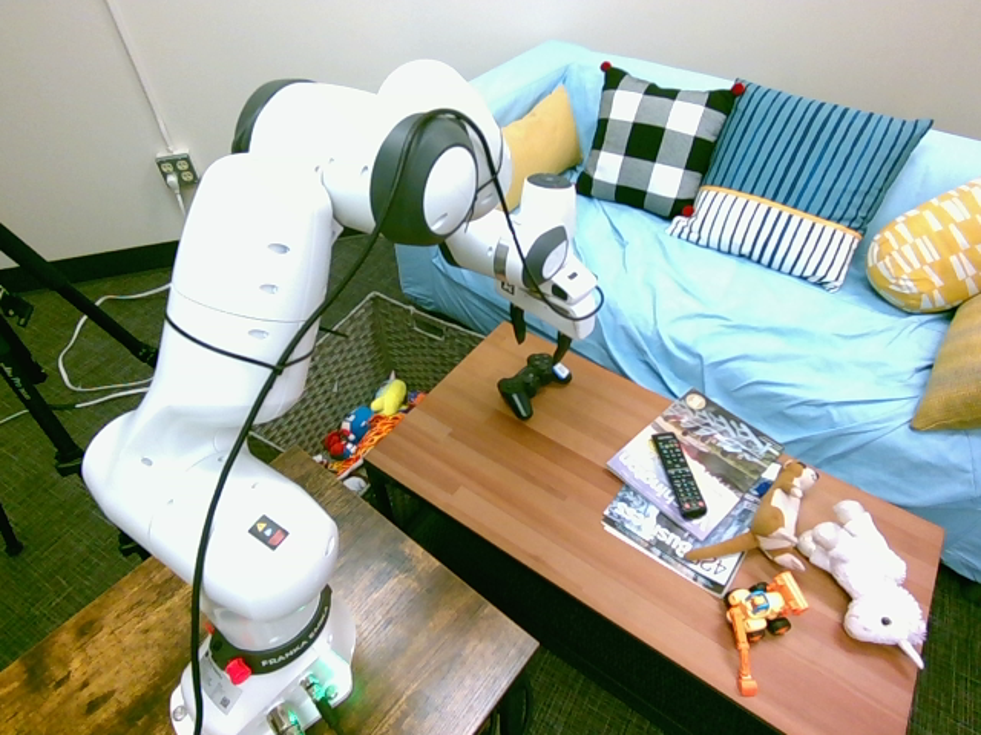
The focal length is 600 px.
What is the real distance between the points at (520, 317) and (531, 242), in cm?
27.8
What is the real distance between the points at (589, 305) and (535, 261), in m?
0.171
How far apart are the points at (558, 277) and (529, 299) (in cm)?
9.9
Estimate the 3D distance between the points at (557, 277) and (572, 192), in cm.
13.2
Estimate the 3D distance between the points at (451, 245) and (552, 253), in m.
0.145
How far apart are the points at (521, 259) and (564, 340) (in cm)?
24.8
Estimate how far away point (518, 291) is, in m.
1.036
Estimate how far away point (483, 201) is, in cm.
63.3
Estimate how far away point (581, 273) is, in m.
0.953
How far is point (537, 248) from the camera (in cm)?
82.0
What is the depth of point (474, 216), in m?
0.658
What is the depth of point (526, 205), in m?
0.847
